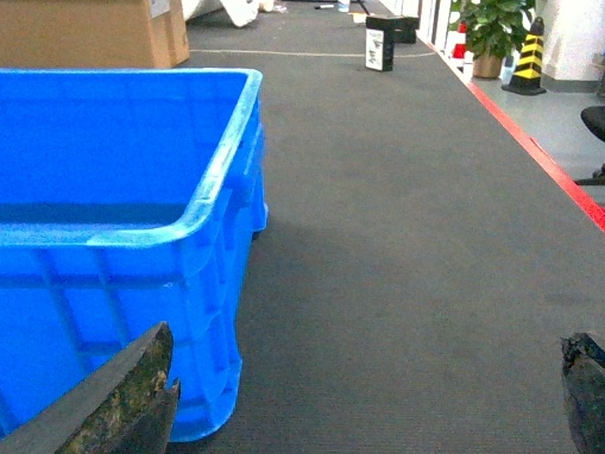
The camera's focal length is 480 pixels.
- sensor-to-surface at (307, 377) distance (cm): 37.5
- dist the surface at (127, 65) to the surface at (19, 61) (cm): 26.7
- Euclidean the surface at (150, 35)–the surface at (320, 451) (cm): 106.8
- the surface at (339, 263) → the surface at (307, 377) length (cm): 15.9
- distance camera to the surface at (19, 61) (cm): 118.4
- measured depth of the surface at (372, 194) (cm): 65.3
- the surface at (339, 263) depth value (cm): 50.7
